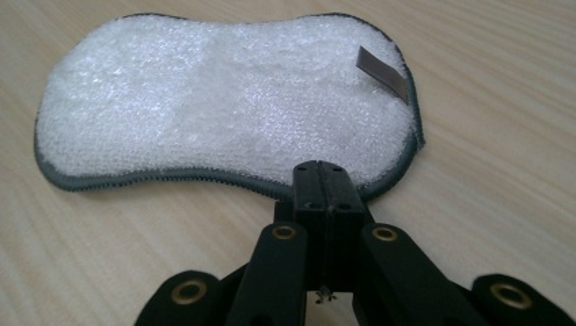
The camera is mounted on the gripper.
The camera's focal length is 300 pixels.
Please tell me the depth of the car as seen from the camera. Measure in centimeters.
I'd need a view that shows the car, and this one doesn't.
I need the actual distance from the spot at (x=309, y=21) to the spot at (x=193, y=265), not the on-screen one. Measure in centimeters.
Around 12.9 centimetres.
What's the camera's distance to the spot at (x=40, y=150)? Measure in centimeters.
Roughly 13.2 centimetres from the viewpoint.
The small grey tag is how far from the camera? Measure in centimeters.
It's roughly 13.7 centimetres from the lens.
